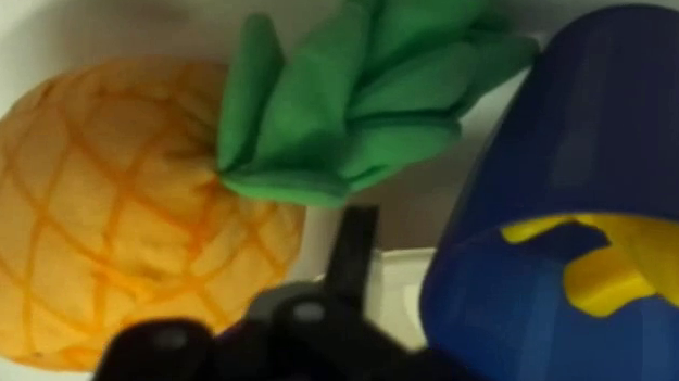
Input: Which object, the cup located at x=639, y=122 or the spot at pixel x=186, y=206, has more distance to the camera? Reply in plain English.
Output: The spot at pixel x=186, y=206, it's more distant.
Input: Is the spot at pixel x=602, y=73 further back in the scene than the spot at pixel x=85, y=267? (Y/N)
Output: N.
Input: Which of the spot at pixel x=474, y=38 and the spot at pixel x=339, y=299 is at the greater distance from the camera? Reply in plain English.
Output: Probably the spot at pixel x=474, y=38.
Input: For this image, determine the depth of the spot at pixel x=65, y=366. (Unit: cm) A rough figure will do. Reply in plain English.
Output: Maybe 22 cm.
